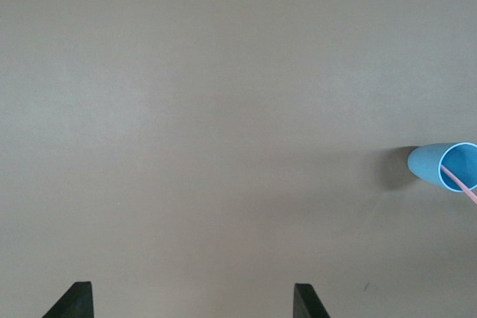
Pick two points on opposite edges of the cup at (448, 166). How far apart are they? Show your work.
True size ≈ 7.4 cm
Opposite edges: (448, 143), (448, 189)
Size in the image = 189 - 143 = 46 px
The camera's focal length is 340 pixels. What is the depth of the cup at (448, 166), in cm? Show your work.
Distance = focal length * true size / size in the image = 340 * 7.4 / 46 = 54.7 cm
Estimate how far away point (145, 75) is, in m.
0.585
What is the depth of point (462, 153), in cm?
54.8
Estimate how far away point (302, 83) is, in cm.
59.5
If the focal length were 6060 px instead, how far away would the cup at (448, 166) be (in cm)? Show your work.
Distance = focal length * true size / size in the image = 6060 * 7.4 / 46 = 974.9 cm
